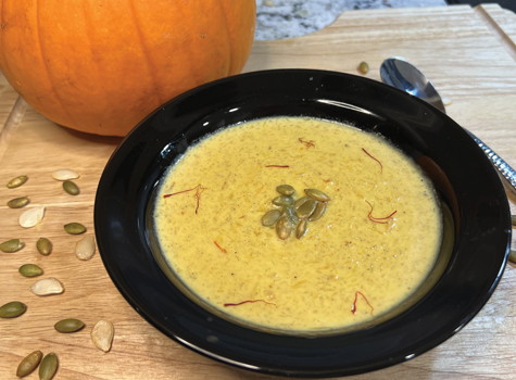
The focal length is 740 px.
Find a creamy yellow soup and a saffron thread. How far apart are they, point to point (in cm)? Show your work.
Creamy yellow soup: pixel (332, 245), depth ≈ 37.8 cm
Saffron thread: pixel (196, 194), depth ≈ 40.9 cm
Difference in the image plane ≈ 7.7 cm
Depth difference = 40.9 − 37.8 = 3.1 cm
Total distance = √(difference in the image plane² + depth difference²) = √(7.7² + 3.1²) = 8.3 cm
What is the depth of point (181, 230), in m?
0.39
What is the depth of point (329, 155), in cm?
43.0
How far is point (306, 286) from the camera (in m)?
0.36
